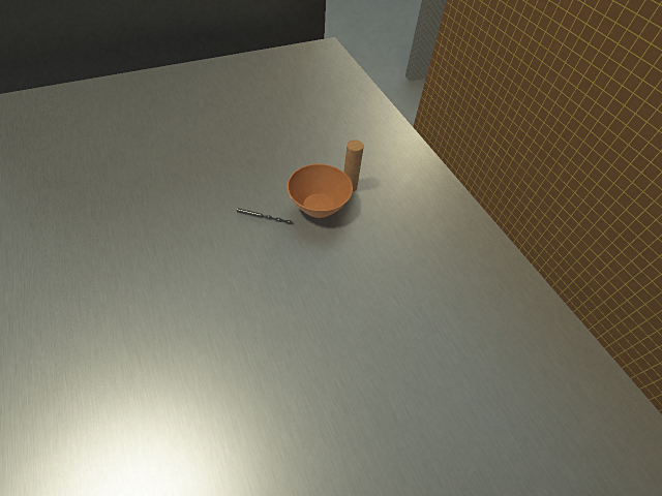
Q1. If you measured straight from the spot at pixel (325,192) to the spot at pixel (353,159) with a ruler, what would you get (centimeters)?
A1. 6.9 centimetres

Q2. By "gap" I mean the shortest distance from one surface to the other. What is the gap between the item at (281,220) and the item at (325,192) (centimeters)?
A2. 2.0 centimetres

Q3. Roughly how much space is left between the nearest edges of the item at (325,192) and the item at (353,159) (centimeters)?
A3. 0.5 centimetres

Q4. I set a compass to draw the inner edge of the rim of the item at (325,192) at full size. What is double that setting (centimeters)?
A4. 8.6 centimetres

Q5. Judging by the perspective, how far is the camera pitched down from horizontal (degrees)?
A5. 54°

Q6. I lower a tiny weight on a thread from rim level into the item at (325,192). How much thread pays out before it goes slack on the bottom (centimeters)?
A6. 3.8 centimetres

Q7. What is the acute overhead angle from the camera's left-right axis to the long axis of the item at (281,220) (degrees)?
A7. 14°

